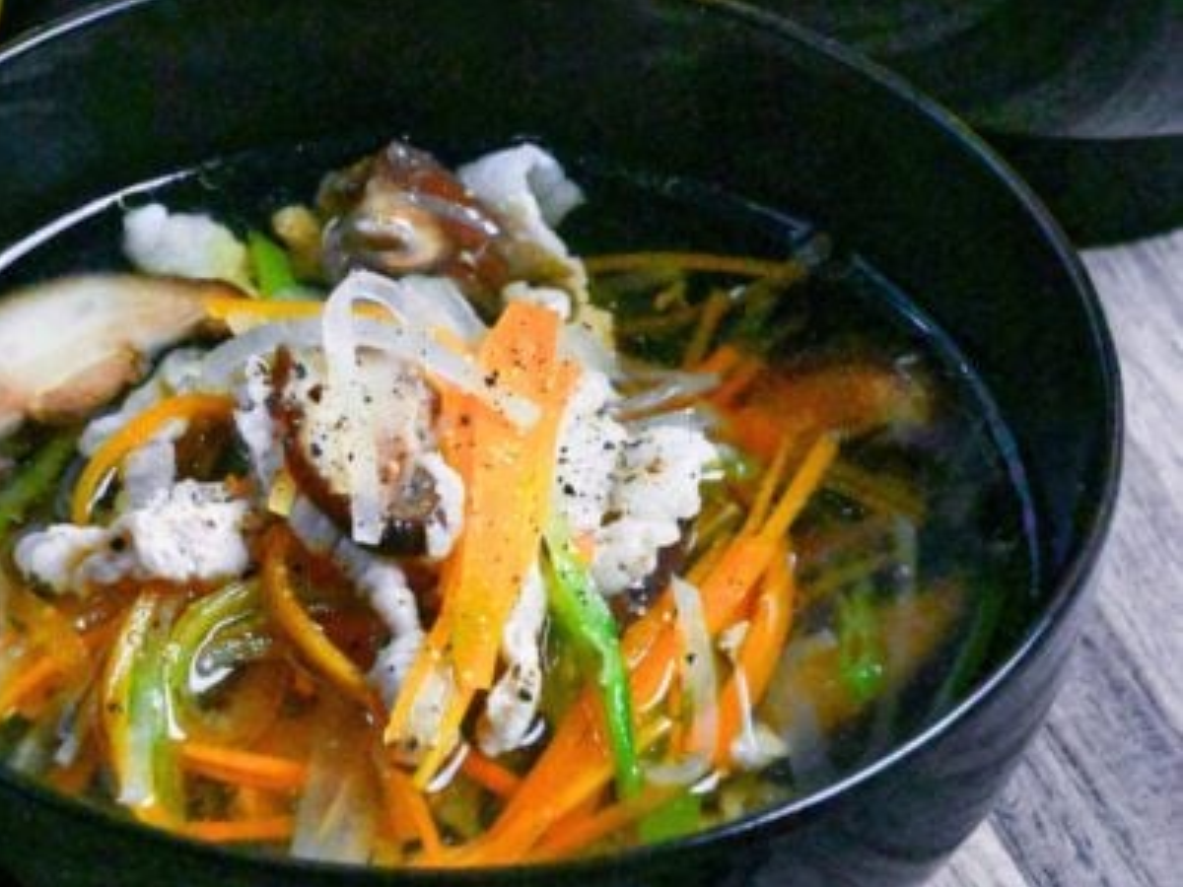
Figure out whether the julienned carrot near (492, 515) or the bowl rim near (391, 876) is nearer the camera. Pretty sure it's the bowl rim.
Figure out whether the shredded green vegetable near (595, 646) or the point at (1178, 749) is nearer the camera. Pretty sure it's the shredded green vegetable near (595, 646).
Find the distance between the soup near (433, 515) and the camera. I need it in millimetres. Looks like 331 mm.
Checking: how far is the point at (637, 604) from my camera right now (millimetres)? 337 mm or so.
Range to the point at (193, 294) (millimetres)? About 377 mm.
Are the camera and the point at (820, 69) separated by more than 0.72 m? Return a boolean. False
